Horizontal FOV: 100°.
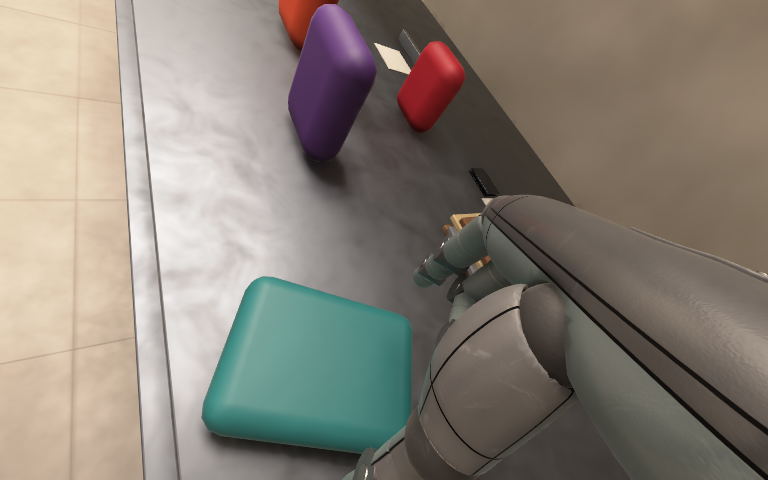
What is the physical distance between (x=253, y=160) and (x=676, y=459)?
1.304ft

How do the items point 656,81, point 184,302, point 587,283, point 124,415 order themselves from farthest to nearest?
1. point 124,415
2. point 656,81
3. point 184,302
4. point 587,283

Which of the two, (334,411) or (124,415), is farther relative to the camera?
(124,415)

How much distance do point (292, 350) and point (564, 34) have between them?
3.224 feet

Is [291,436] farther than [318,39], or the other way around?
[318,39]

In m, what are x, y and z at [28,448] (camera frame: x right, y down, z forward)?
(-0.730, 0.428, 0.665)

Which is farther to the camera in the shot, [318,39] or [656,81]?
[656,81]

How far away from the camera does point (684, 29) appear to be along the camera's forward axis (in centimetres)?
63.9

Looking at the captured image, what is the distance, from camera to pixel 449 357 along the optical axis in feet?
0.30

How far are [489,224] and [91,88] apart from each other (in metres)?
1.63

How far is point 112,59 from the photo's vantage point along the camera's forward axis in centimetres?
129.7

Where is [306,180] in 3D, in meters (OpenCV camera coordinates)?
(-0.094, -0.073, 0.395)

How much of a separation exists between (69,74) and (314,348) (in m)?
1.57

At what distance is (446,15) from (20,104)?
1418mm

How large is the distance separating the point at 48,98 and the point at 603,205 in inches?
67.85

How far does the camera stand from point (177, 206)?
0.985 feet

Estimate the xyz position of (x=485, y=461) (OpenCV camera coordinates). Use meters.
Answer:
(0.028, 0.062, 0.091)

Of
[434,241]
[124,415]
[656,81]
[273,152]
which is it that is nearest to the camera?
[273,152]

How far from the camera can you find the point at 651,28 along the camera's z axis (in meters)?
0.68

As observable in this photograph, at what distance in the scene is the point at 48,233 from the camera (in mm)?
881

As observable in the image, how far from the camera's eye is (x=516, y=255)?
10.1 cm

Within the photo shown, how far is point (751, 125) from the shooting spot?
0.58 m

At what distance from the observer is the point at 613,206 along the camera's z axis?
75.9 centimetres
